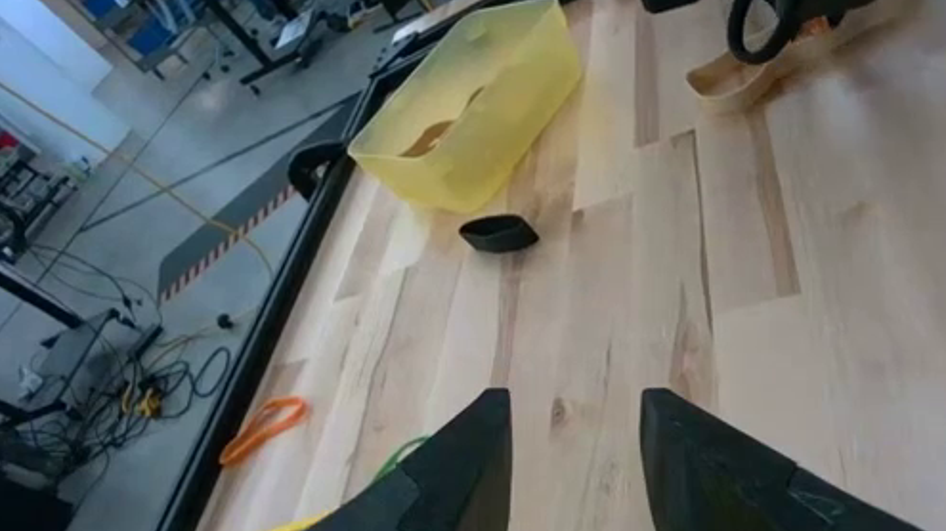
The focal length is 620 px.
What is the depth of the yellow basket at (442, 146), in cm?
48.9
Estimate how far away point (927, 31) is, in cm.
35.5
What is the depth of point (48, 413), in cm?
279.2
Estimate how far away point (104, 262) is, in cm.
391.6
